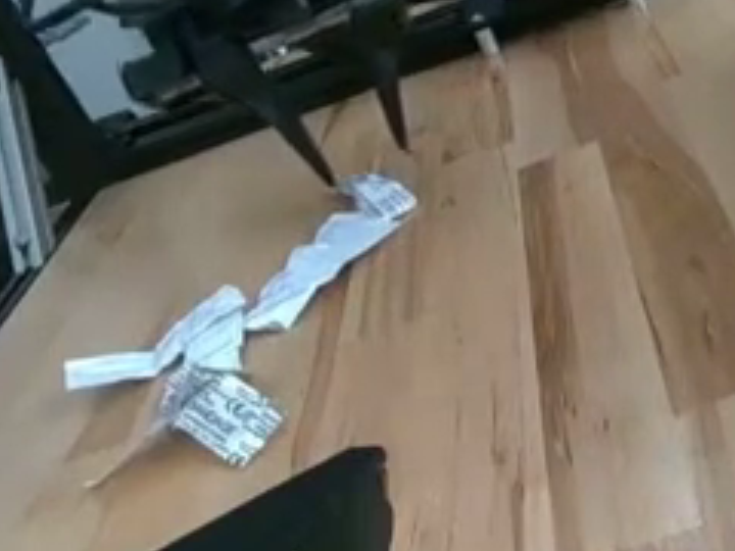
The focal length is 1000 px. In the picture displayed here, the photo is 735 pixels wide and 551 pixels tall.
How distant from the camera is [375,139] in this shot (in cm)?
64.6

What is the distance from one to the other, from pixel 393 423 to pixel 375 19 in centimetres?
24.9

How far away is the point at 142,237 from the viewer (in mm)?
677

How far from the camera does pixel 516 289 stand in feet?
1.377

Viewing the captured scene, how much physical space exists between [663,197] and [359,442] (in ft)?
0.565

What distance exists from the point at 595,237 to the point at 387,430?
0.414 feet

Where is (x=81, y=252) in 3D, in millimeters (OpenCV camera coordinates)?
(-175, -14, 699)

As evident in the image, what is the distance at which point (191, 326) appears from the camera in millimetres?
510

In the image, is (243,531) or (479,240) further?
(479,240)

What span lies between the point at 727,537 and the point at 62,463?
307 mm

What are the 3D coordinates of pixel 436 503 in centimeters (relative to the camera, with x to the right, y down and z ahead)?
(2.3, 7.5, 32.9)

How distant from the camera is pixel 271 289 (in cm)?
51.4

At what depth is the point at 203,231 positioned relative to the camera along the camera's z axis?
2.086 ft

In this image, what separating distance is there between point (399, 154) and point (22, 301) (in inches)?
9.61

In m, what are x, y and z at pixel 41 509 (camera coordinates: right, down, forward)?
(-0.126, 0.095, 0.440)

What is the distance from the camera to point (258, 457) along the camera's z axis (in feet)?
1.314

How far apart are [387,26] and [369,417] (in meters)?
0.242

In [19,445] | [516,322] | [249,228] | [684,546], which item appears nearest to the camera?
[684,546]

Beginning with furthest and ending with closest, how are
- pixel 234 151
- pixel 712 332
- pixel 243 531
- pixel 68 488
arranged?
1. pixel 234 151
2. pixel 68 488
3. pixel 712 332
4. pixel 243 531

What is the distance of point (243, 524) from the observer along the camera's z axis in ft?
0.286

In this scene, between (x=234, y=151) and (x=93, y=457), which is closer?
(x=93, y=457)

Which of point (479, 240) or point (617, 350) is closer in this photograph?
point (617, 350)

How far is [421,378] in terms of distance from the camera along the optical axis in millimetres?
394
